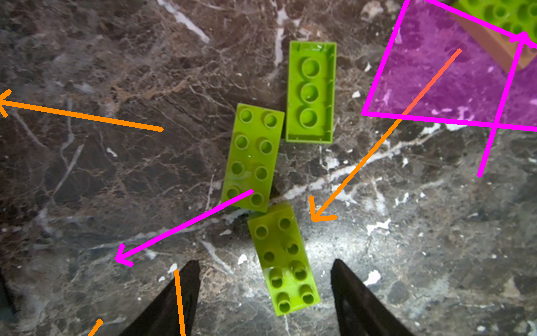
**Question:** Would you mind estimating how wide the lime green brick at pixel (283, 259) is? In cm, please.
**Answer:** 3.2

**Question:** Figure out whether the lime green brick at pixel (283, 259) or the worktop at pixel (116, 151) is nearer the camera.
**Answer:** lime green brick

